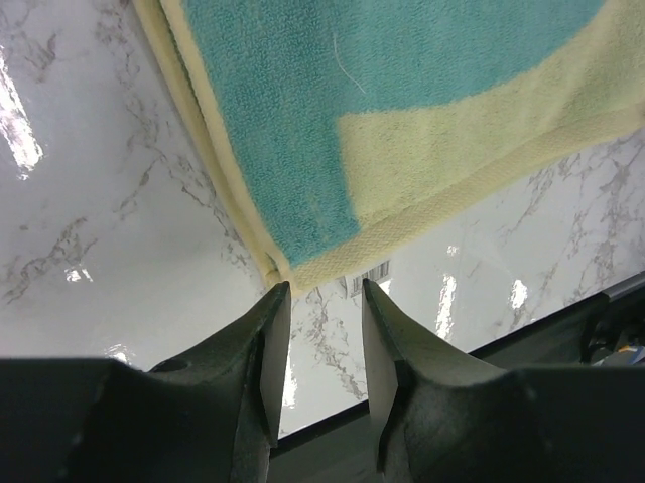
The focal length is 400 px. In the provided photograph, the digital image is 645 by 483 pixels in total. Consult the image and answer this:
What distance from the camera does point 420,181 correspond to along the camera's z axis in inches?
7.52

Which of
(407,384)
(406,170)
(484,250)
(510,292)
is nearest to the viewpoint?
(407,384)

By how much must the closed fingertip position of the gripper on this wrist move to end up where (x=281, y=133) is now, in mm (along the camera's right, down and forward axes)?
(-16, -60, 0)

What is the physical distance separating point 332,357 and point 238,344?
151 millimetres

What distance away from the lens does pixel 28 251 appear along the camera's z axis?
13.5 centimetres

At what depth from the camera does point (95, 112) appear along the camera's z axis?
0.126 metres

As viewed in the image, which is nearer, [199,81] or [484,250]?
[199,81]

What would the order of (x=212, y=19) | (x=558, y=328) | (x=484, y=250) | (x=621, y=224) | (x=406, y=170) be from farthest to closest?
1. (x=558, y=328)
2. (x=621, y=224)
3. (x=484, y=250)
4. (x=406, y=170)
5. (x=212, y=19)

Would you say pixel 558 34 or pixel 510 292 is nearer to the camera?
pixel 558 34

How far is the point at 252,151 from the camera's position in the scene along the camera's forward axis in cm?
14.8

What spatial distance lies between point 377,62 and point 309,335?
138 mm

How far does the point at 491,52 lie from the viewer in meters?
0.177

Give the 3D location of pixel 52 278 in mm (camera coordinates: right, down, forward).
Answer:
(-100, 13, 142)

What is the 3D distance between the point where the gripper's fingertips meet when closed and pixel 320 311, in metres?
0.063

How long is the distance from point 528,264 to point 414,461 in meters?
0.254

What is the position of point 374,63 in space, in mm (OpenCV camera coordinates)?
(18, -70, 154)

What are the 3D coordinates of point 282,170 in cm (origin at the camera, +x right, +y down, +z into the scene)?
(-1.8, -2.9, 15.6)

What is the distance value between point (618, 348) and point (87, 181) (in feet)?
1.595

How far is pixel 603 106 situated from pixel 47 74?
0.270 meters

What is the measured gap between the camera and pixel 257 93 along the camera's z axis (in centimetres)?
13.9

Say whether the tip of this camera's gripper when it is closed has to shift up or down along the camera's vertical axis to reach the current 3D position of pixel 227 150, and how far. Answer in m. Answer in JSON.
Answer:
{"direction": "up", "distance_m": 0.053}

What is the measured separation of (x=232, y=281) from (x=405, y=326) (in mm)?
98

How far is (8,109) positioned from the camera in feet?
0.382

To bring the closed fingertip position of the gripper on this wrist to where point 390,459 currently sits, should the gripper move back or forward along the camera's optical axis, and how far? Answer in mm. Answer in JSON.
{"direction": "back", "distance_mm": 67}

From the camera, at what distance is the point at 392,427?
7.8 centimetres

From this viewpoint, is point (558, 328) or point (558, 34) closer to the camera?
point (558, 34)

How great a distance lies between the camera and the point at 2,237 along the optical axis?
13.0 cm
